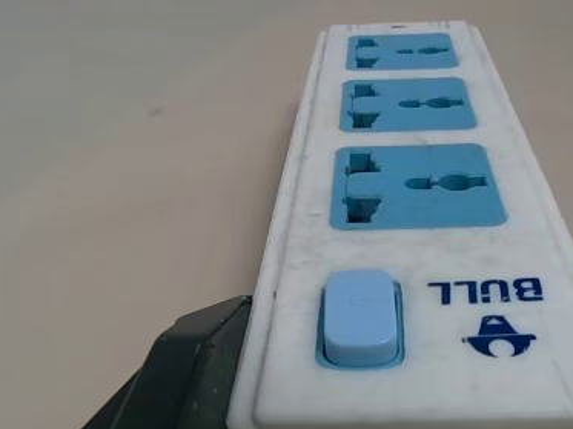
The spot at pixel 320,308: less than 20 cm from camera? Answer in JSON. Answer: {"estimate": true}
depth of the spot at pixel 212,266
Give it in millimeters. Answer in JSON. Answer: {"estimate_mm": 162}
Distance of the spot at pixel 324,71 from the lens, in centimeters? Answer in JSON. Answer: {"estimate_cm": 17.8}
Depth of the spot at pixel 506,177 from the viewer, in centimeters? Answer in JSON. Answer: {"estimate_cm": 12.0}
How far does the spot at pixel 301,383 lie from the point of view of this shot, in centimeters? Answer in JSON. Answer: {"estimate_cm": 8.0}
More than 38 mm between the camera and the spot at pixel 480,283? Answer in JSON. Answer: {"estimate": true}
